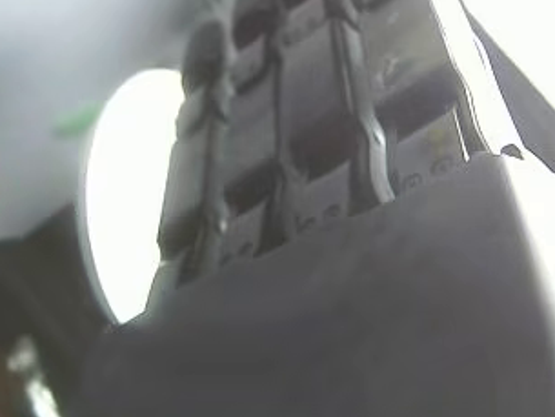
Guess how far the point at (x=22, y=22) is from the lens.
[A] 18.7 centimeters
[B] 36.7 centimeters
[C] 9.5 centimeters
B

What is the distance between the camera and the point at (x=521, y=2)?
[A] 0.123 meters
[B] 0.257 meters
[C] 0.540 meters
C

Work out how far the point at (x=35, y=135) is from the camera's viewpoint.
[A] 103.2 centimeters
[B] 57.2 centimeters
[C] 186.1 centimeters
B

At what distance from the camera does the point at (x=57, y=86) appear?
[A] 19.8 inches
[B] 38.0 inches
A

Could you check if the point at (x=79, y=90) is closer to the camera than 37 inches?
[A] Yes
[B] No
A

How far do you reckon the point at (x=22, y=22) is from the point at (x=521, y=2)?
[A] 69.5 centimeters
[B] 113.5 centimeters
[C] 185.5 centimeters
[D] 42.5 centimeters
D

